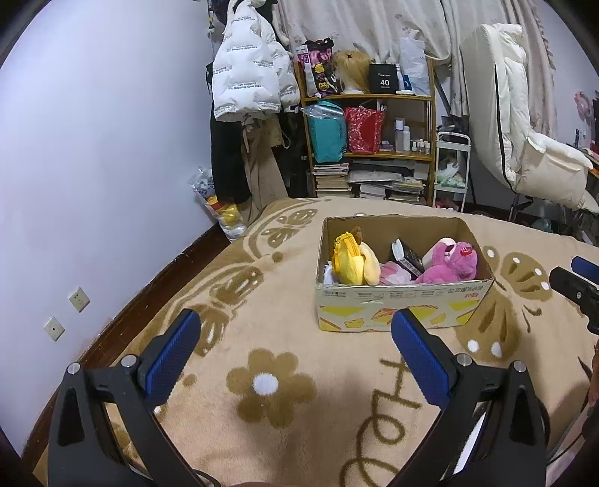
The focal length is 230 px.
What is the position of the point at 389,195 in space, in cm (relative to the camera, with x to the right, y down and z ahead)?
(54.1, -28.3, 124.2)

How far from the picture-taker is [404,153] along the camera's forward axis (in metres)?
1.089

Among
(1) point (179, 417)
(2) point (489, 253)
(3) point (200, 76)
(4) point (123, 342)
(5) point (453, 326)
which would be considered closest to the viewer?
(1) point (179, 417)

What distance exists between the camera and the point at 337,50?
92.4 cm

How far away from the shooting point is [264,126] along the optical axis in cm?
111.5

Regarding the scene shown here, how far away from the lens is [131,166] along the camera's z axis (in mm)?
852

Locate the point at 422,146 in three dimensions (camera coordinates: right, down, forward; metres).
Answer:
(0.689, -0.533, 1.043)

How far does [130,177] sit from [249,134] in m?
0.639

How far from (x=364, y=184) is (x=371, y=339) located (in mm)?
1078

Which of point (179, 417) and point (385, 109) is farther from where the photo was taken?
point (385, 109)

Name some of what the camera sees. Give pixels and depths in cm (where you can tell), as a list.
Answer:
- small dark box [407, 257]: 33.6 cm
- pink plush bear [451, 262]: 26.8 cm
- beige flowered blanket [270, 386]: 26.3 cm
- wooden shelf [390, 155]: 108.5 cm
- cardboard box [403, 303]: 25.6 cm
- wall [93, 168]

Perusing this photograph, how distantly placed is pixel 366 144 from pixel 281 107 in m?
0.480

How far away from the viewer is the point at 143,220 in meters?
0.972

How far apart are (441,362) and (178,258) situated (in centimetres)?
137.0

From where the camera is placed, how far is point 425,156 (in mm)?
1023

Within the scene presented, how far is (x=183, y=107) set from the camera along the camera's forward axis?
39.99 inches

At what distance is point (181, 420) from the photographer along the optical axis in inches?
8.56

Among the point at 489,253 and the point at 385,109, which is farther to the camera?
the point at 385,109
